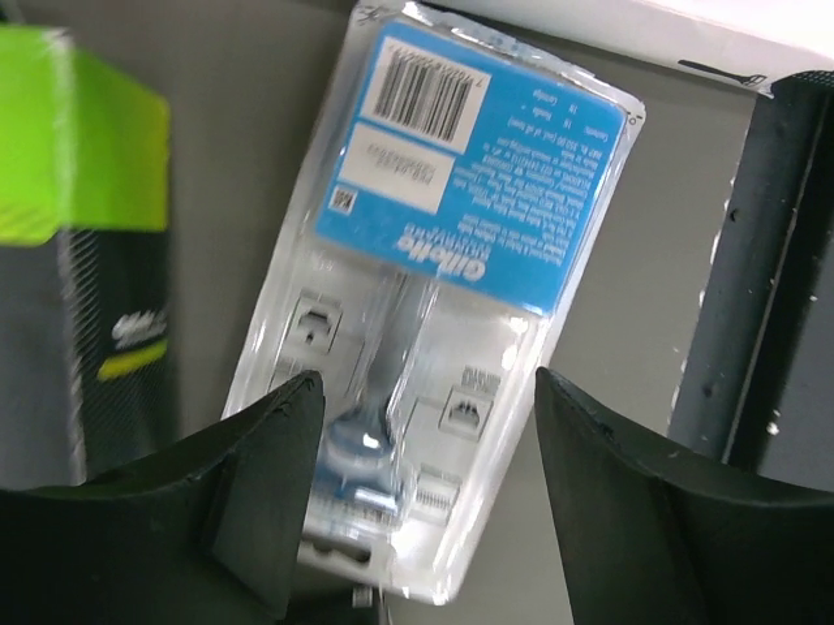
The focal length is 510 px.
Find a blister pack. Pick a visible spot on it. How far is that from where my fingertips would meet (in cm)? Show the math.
Where the fingertips would meet: at (426, 378), depth ≈ 14.9 cm
Blister pack: at (467, 152), depth ≈ 15.4 cm
Ahead = object depth − fingertip depth = 15.4 − 14.9 = 0.5 cm
Right of the fingertips ≈ 1.2 cm
Down from the fingertips ≈ -6.8 cm
Straight-line distance = √(ahead² + right² + down²) = √(0.5² + 1.2² + (-6.8)²) = 6.9 cm
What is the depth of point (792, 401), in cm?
19.5
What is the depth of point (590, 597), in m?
0.095
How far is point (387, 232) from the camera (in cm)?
15.7
